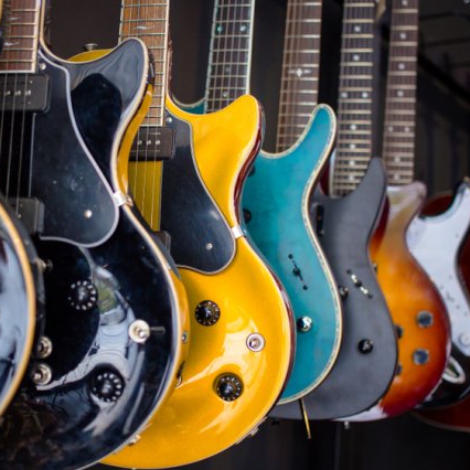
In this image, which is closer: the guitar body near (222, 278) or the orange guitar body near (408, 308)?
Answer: In this photo, of the guitar body near (222, 278) and the orange guitar body near (408, 308), the one closer to the camera is the guitar body.
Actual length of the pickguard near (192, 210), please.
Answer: Tip to tip, the pickguard near (192, 210) measures about 0.19 m.
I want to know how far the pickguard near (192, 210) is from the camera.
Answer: From where the picture was taken, the pickguard near (192, 210) is about 1.47 m away.
